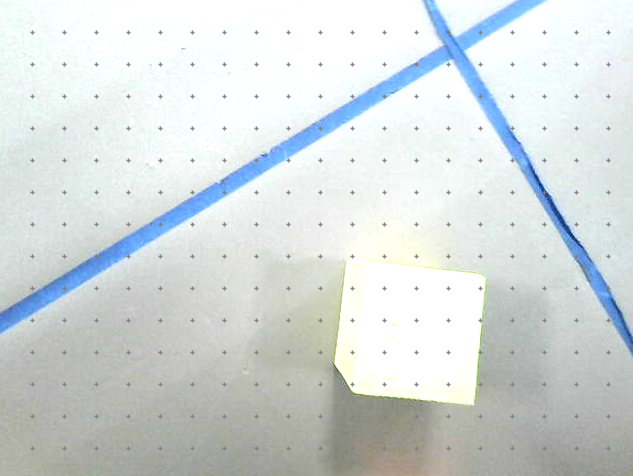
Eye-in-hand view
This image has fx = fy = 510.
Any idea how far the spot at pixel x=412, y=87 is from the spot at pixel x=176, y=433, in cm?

24.6

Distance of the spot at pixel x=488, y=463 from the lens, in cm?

30.5

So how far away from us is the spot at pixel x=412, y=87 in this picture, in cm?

30.8

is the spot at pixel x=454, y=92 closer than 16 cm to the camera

no

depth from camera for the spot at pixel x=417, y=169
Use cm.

30.7

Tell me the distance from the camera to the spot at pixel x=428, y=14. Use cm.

31.1

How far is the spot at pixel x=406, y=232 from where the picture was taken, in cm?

30.5

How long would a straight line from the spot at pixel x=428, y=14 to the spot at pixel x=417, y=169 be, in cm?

9.5

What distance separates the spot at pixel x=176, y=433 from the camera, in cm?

28.8

